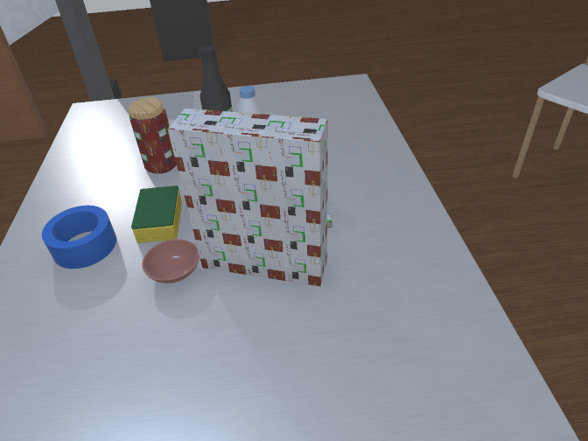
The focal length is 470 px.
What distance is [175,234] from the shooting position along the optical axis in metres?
0.80

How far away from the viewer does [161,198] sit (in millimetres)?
839

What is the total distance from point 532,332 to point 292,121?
146.3 cm

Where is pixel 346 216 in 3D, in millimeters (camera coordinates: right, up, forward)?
(95, 7, 840)

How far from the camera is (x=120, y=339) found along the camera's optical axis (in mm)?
659

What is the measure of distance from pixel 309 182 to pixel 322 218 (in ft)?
0.24

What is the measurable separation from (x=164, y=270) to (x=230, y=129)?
293 mm

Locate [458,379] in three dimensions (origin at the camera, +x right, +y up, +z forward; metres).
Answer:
(0.209, -0.201, 0.596)

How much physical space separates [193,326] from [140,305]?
98 millimetres

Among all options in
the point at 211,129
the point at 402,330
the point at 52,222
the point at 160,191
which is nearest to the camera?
the point at 211,129

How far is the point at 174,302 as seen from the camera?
707 mm

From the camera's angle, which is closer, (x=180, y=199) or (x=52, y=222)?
(x=52, y=222)

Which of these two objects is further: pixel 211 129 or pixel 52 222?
pixel 52 222

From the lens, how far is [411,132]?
2.70m

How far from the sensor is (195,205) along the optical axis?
0.67 metres

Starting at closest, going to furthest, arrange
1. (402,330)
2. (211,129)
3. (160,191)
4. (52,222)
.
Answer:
(211,129), (402,330), (52,222), (160,191)

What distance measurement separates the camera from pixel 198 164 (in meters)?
0.61

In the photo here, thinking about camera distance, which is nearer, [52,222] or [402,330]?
[402,330]

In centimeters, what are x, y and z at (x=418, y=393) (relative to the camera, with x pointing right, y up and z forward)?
(15.5, -21.5, 58.3)

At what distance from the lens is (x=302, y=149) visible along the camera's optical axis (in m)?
0.56

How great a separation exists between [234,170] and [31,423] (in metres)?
0.41

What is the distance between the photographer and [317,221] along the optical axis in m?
0.63

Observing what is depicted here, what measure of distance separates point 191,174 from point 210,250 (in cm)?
14.6
